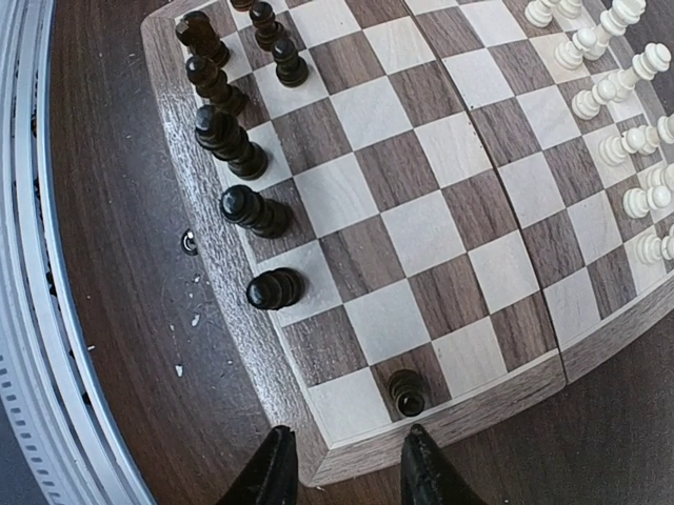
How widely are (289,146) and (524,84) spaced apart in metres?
0.12

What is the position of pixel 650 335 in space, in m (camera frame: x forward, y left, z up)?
(0.170, -0.202, -0.056)

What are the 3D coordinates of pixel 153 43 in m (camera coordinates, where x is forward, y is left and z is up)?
(0.166, 0.111, 0.121)

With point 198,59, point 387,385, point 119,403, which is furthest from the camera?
point 119,403

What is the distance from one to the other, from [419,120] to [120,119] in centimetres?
18.5

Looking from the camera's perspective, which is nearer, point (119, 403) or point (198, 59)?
point (198, 59)

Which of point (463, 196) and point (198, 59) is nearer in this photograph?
point (198, 59)

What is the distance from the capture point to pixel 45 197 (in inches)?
7.52

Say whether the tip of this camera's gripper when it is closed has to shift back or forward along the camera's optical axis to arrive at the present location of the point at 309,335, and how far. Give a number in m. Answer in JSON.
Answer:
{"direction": "forward", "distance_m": 0.063}

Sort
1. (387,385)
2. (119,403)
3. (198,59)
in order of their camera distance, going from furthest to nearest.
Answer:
1. (119,403)
2. (387,385)
3. (198,59)

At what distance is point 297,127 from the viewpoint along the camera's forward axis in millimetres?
159

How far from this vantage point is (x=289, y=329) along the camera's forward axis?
0.511 ft

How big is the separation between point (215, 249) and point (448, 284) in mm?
107

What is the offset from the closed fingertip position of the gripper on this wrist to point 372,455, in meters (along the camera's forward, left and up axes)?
(0.059, -0.012, -0.043)

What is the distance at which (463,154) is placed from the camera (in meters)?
0.15

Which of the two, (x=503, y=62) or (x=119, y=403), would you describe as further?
(x=119, y=403)

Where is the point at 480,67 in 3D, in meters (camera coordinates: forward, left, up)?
(0.155, -0.070, 0.092)

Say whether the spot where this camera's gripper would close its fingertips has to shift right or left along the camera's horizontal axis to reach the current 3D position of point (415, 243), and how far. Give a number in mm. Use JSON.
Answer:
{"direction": "right", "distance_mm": 30}

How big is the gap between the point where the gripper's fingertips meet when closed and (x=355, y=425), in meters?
0.07

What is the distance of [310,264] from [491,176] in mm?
92

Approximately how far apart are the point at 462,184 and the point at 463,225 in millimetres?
19

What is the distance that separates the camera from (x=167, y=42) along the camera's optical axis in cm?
16.5

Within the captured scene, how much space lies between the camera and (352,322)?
15.4cm

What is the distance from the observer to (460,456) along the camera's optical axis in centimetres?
17.3

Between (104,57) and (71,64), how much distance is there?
3.8 cm

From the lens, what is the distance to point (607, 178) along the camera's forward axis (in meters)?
0.15

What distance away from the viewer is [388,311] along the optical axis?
15.4 cm
